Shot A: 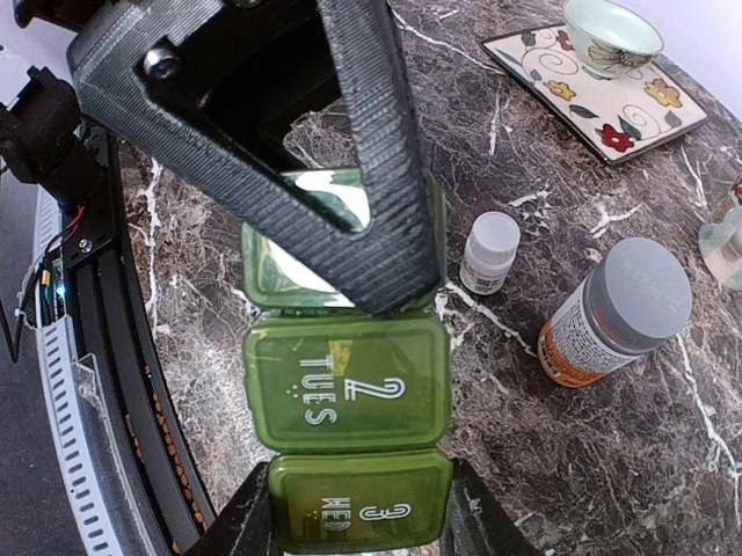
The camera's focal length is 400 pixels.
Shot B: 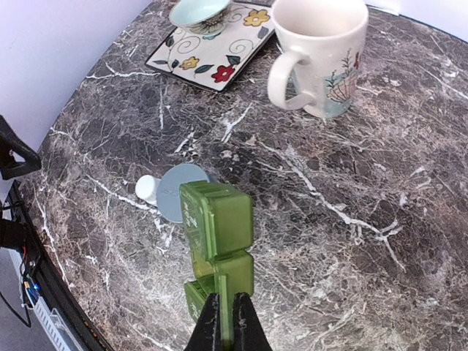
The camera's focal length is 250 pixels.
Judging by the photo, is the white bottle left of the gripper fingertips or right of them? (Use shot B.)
Left
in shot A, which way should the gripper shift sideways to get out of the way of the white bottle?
Left
